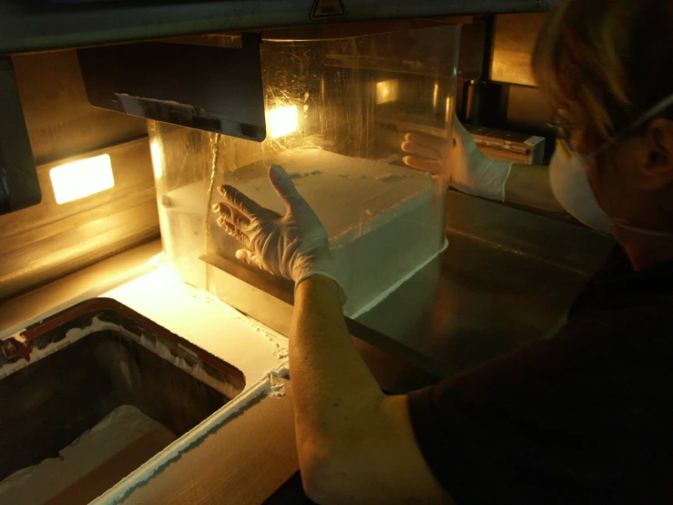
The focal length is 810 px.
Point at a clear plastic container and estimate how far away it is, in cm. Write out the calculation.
Location: (326, 156)
Edges: (162, 230), (454, 96)
Size in the image = √((454 - 162)² + (230 - 96)²) = 321 px
Physical size ≈ 43.2 cm
Distance = focal length · physical size / size in the image = 810 · 43.2 / 321 = 109.0 cm
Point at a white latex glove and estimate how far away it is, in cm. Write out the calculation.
Location: (278, 231)
Edges: (218, 188), (338, 280)
Size in the image = √((338 - 218)² + (280 - 188)²) = 151 px
Physical size ≈ 17.8 cm
Distance = focal length · physical size / size in the image = 810 · 17.8 / 151 = 95.5 cm
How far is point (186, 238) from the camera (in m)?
1.101
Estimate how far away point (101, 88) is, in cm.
96.5
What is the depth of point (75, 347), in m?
1.070
